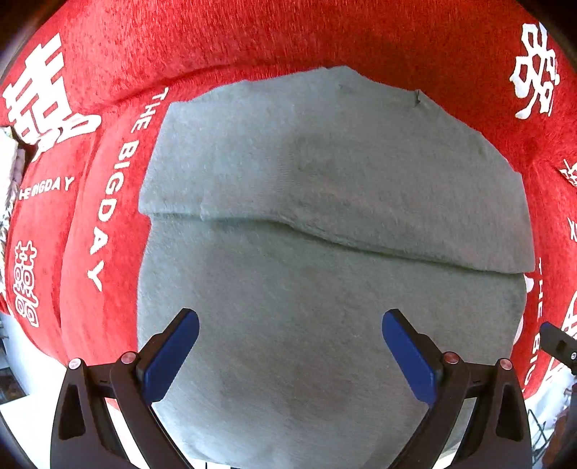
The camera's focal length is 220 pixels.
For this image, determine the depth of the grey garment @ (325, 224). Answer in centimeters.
About 17 centimetres
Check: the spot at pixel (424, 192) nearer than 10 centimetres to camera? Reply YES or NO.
NO
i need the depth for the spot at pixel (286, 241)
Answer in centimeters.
About 17 centimetres
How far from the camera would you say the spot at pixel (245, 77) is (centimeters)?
About 22 centimetres
